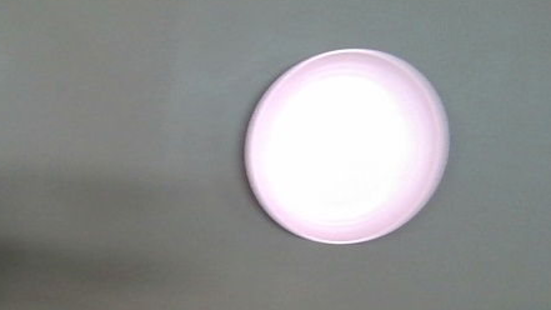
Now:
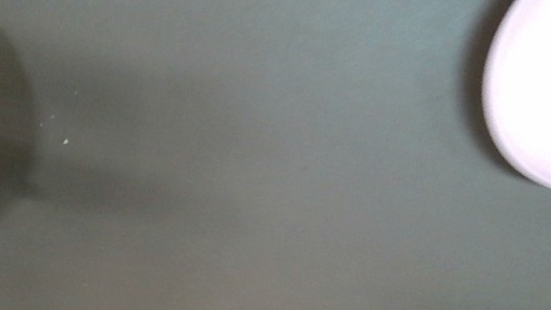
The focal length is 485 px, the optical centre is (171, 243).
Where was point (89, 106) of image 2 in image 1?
out of view
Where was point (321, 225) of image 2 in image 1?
[172, 290]
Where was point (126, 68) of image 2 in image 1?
[6, 196]
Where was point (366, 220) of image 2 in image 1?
[204, 280]
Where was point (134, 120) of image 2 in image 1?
[18, 232]
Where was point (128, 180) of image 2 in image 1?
[21, 278]
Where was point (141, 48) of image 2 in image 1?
[14, 181]
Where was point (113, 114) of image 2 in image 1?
[2, 230]
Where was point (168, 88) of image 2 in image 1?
[38, 206]
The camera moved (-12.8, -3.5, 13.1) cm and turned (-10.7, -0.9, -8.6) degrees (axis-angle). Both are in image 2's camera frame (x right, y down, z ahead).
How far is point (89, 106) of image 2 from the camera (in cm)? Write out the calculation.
Match in image 1: out of view, so can't triangulate
Estimated depth: about 43.5 cm
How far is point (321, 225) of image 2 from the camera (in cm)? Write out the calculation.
Match in image 1: (172, 290)
Lens distortion: small
Without the rotation = (172, 290) rotated by (10.7, 0.9, 8.6) degrees = (179, 200)
Disparity in x = 179 - 321 = -142 px
Pixels from centre = 179 - 171 = 8 px
Depth = (focal length * move right - pixels from centre * move ahead) / disparity = (485 * (-12.8) - 8 * 13.1) / (-142) = (-6208 - 104.8) / (-142) = -6312.8 / (-142) = 44.5 cm
